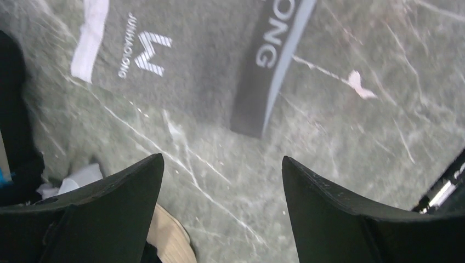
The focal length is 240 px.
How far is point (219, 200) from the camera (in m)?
0.263
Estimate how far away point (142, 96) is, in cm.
23.3
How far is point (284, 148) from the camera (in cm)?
23.9
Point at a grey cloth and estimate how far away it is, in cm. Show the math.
Pixel: (189, 53)
Edges: (85, 15), (286, 68)
Span in pixels = sqrt((286 - 85)**2 + (68 - 15)**2) = 208 px
True span ~ 18.9 cm
Distance from the camera = focal length * true span / span in pixels = 240 * 18.9 / 208 = 21.8 cm
